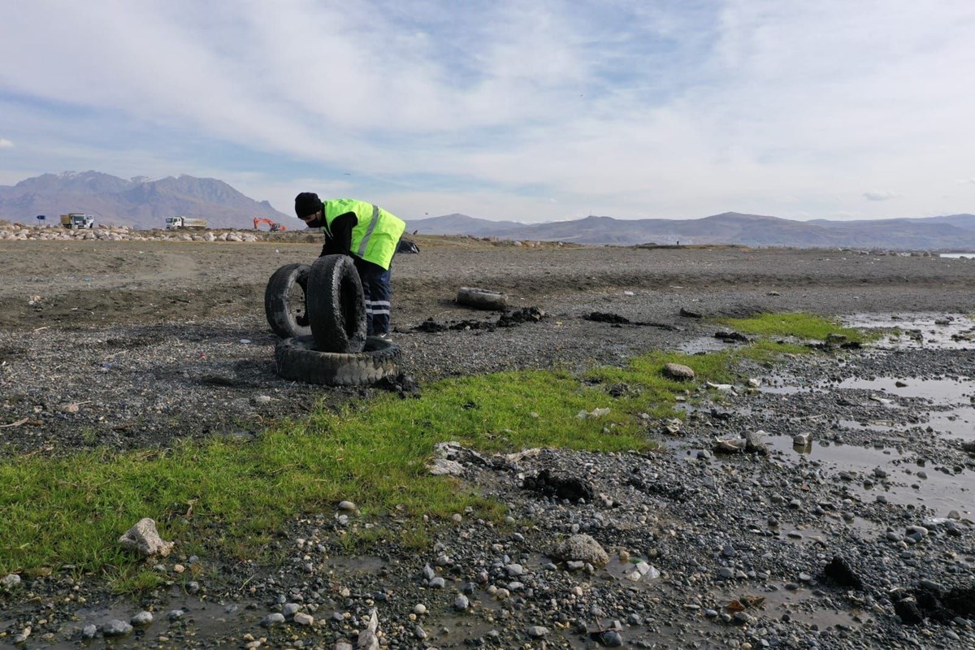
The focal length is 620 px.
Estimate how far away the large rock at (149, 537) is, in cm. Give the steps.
Edges: (136, 523), (165, 557)
Physical span ~ 29.2 cm
Span in the image = sqrt((165 - 136)**2 + (557 - 523)**2) = 45 px
Distance = focal length * physical span / span in the image = 620 * 29.2 / 45 = 402.3 cm
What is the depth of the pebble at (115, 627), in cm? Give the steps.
Edges: (101, 628), (132, 627)
Physical span ~ 17.0 cm
Span in the image = sqrt((132 - 101)**2 + (628 - 627)**2) = 31 px
Distance = focal length * physical span / span in the image = 620 * 17.0 / 31 = 340.0 cm
